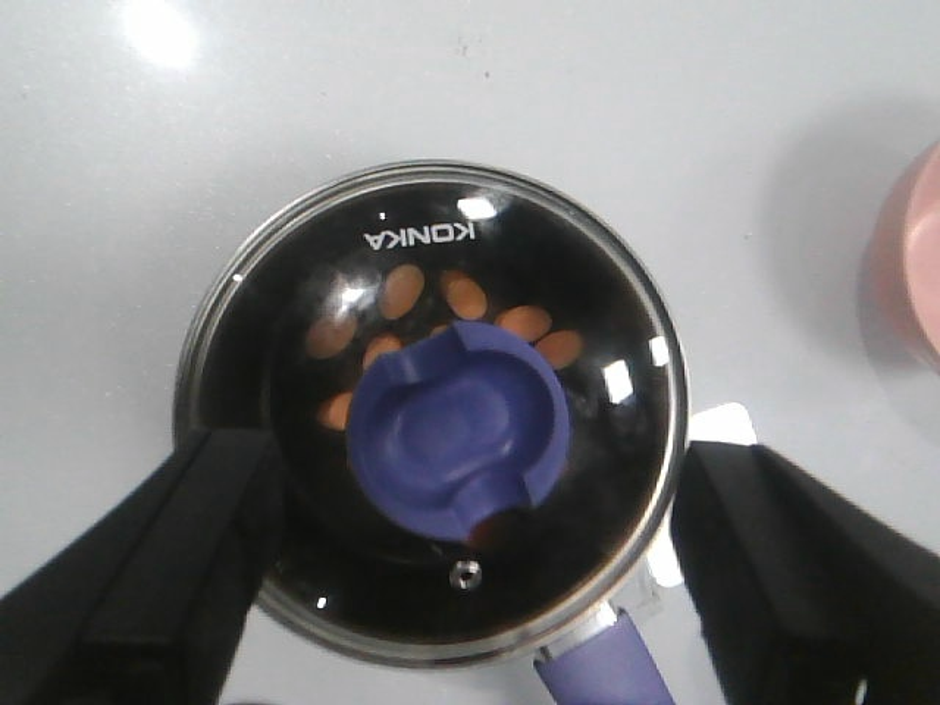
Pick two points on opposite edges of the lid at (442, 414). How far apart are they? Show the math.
True span ≈ 16.9 cm
Endpoints: (327, 187), (553, 634)
Apparent span = sqrt((553 - 327)^2 + (634 - 187)^2) = 501 px
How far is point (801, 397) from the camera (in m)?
0.349
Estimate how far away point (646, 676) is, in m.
0.257
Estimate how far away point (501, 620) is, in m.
0.242
